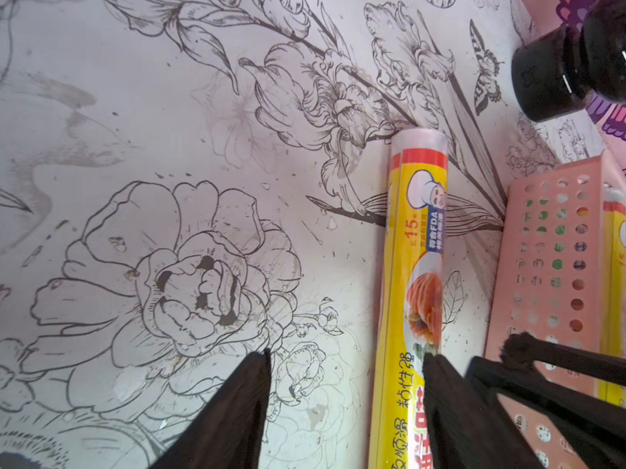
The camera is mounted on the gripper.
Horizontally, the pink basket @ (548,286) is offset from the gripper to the right.
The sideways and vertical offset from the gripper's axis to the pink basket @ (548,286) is 16.5 cm to the right and 7.7 cm down.
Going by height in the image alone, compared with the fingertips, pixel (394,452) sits lower.
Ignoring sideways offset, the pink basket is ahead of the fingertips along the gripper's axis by 12.3 cm.
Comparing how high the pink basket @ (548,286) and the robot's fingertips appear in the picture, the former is higher.
